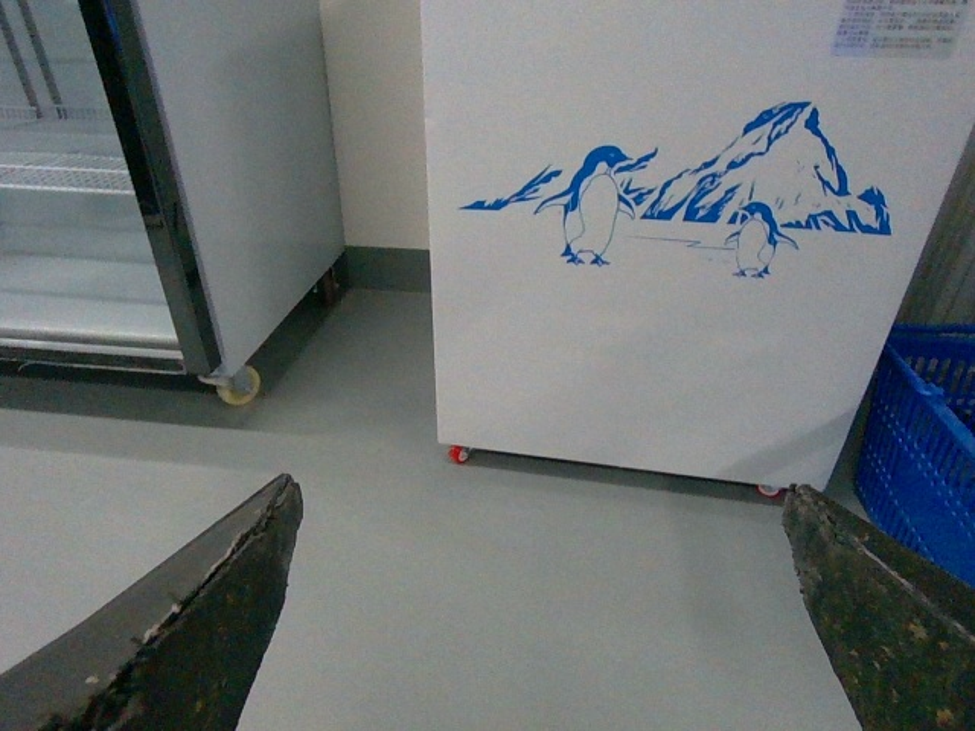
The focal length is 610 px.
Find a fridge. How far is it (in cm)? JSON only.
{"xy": [689, 191], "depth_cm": 59.3}
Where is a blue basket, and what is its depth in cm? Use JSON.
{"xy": [916, 472], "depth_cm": 69.2}
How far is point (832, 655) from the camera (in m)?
0.087
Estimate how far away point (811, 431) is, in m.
0.702
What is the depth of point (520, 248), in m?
0.648
